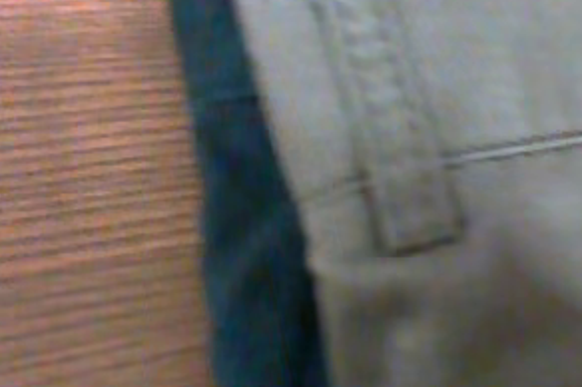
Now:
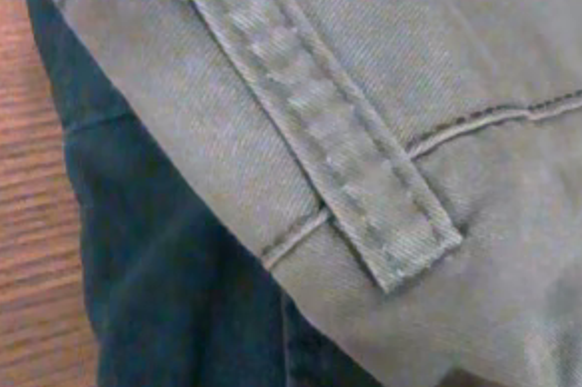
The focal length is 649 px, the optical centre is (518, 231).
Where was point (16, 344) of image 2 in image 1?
[114, 299]
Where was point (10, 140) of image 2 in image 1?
[123, 103]
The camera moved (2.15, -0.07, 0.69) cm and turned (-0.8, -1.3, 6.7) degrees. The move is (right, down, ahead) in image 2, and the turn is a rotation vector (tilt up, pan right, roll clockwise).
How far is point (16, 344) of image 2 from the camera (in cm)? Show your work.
In image 1: (114, 299)
Lens distortion: too large to triangulate
Depth ~ 12.7 cm
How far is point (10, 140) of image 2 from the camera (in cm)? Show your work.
In image 1: (123, 103)
Lens distortion: too large to triangulate
Depth ~ 13.8 cm
